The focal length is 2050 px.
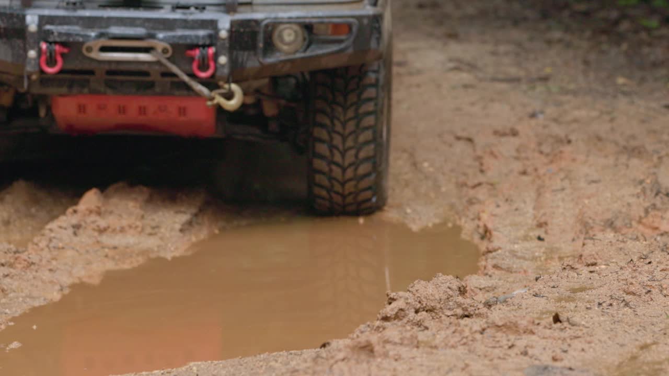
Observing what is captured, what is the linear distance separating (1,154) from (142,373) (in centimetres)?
478

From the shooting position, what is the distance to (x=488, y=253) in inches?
344

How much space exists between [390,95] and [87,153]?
7.05 ft

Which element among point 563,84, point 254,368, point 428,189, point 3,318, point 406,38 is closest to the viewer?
point 254,368

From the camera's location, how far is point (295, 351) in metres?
6.50

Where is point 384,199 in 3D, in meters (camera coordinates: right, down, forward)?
(0.25, 0.06, 10.05)

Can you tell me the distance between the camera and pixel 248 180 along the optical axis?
1096cm

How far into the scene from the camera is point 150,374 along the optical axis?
6336 millimetres

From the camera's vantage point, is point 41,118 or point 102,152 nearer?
point 41,118

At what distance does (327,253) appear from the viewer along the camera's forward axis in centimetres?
897

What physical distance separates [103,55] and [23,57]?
1.09 ft

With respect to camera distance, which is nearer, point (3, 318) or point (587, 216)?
point (3, 318)

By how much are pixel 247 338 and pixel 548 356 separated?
1.78m

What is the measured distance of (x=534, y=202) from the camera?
32.5 feet

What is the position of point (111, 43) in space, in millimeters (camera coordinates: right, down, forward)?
(-894, -580, 8211)

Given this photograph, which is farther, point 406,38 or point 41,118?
point 406,38

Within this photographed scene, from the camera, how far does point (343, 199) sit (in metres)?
9.73

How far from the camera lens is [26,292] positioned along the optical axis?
303 inches

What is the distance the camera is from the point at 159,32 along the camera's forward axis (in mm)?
8242

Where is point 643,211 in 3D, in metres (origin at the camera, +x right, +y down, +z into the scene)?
(1.36, 0.11, 9.05)

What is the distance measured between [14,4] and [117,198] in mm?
1321

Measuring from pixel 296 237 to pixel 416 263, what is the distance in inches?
31.6

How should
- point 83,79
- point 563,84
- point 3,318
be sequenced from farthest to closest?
1. point 563,84
2. point 83,79
3. point 3,318
